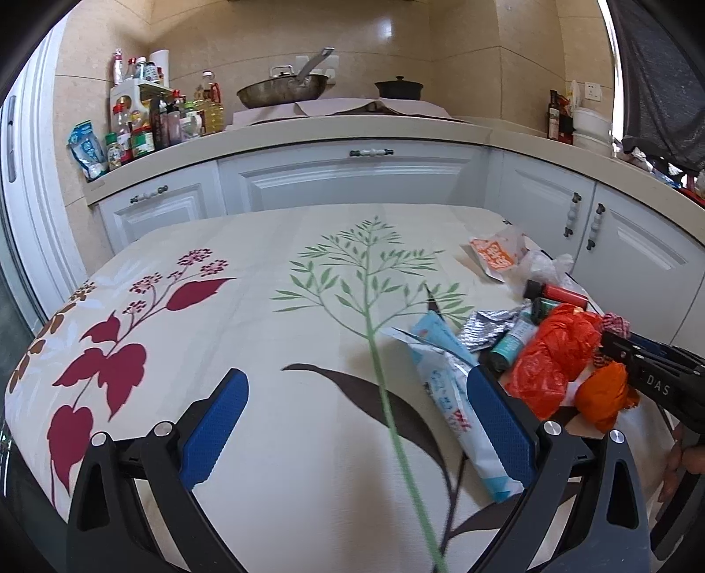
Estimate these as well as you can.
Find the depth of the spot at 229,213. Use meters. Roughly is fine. 0.63 meters
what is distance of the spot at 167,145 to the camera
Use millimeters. 528 millimeters
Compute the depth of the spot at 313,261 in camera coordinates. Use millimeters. 305 millimeters
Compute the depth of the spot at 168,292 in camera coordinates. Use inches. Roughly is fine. 11 inches
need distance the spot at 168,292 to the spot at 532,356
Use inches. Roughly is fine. 14 inches
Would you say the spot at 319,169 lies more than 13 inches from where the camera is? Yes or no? yes
